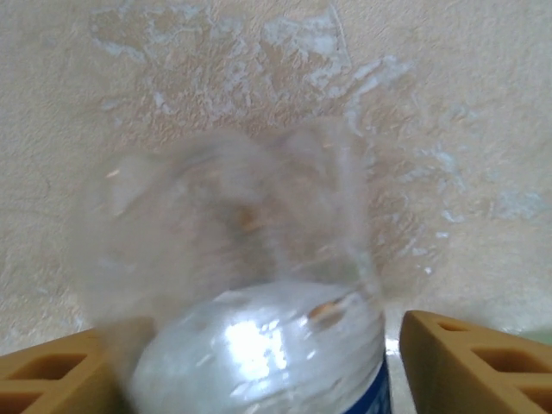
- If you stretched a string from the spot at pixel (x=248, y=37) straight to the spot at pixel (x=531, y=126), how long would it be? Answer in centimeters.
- 8.6 centimetres
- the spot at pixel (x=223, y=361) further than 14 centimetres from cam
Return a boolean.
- False
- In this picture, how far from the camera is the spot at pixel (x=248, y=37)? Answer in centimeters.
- 9.6 centimetres
